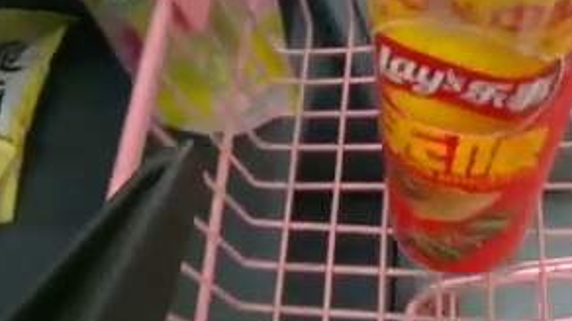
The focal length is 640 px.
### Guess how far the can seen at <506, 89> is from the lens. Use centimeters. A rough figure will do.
Around 15 cm.

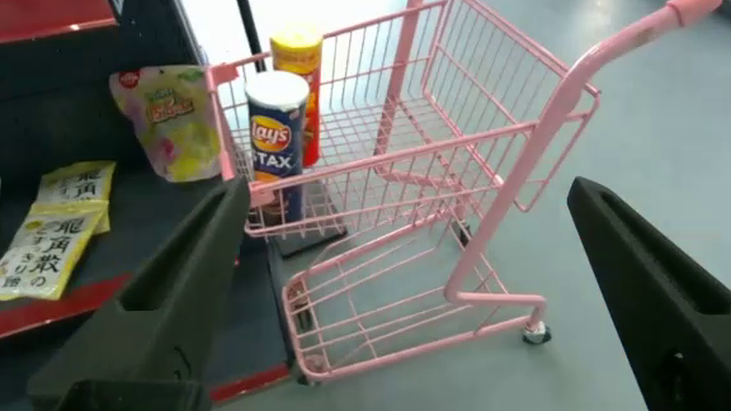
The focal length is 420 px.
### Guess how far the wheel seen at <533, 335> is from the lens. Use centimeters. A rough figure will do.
Around 105 cm.

